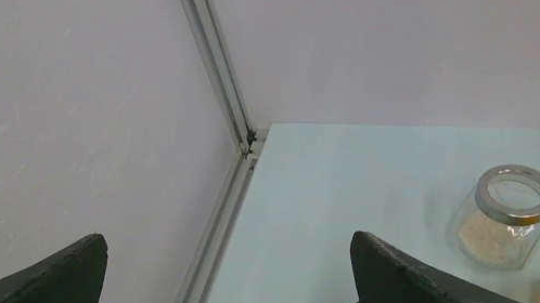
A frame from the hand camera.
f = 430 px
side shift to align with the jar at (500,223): right by 28 cm
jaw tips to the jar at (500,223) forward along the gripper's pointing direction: 17 cm
